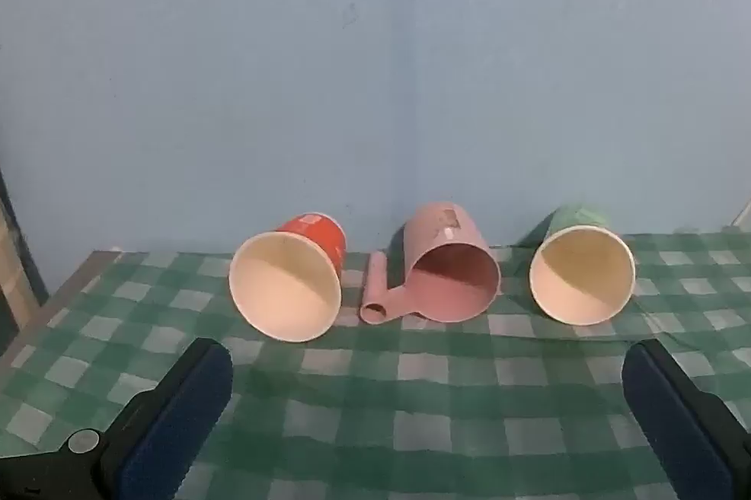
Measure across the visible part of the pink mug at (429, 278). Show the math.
Real size ≈ 10.2 cm
Edge pixels: (429, 204), (430, 319)
Size in pixels = sqrt((430 - 429)^2 + (319 - 204)^2) = 115 px
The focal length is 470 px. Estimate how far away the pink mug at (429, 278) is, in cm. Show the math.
Distance from the camera = focal length * real size / size in pixels = 470 * 10.2 / 115 = 41.7 cm
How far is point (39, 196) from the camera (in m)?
0.426
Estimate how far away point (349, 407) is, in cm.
28.3
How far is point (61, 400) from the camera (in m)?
0.244
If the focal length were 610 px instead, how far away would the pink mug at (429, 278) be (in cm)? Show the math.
Distance from the camera = focal length * real size / size in pixels = 610 * 10.2 / 115 = 54.1 cm
